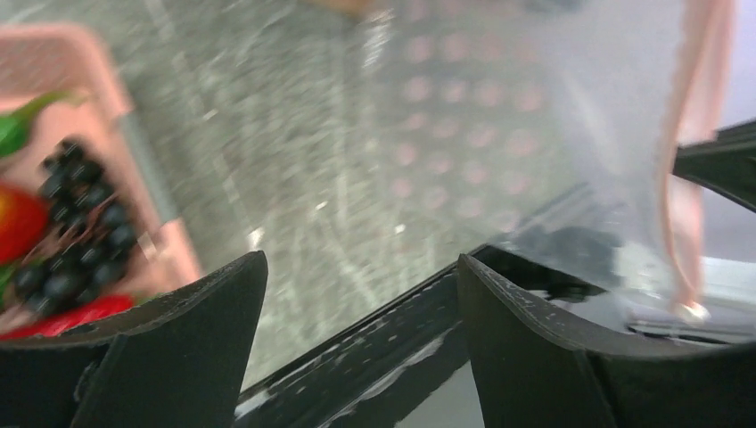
depth to the red chili at pixel [111, 303] - 26.1 cm.
end effector lateral offset to the pink basket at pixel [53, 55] - 22.0 cm left.
TCP lateral offset to the red chili at pixel [111, 303] - 17.6 cm left.
